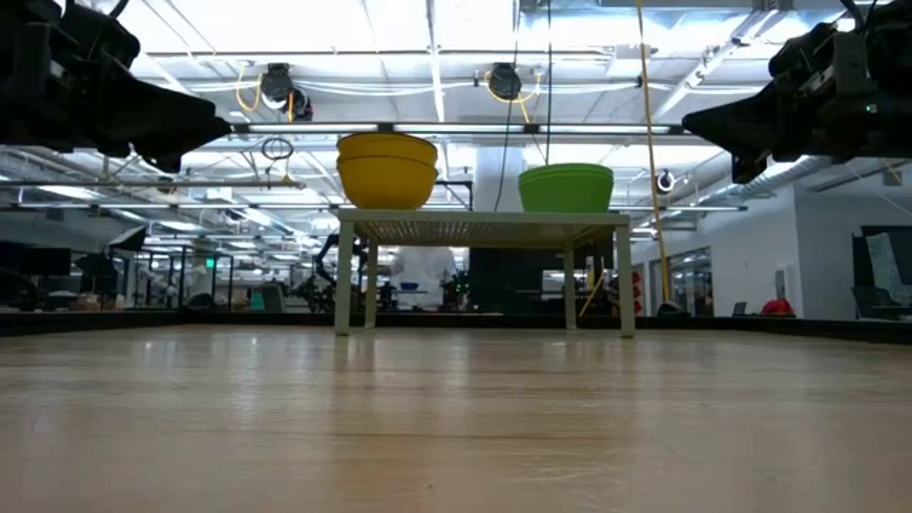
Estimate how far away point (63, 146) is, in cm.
38.5
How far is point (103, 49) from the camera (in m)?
0.381
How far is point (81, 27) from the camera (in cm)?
36.5
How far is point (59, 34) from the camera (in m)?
0.308
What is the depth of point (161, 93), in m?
0.360
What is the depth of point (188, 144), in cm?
41.2
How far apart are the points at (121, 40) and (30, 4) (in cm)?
7.2
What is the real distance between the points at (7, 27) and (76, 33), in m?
0.060
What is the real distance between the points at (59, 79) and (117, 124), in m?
0.042
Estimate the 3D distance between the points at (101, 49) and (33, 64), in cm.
9.9
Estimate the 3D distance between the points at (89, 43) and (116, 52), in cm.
3.0
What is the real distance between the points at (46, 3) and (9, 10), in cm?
3.5
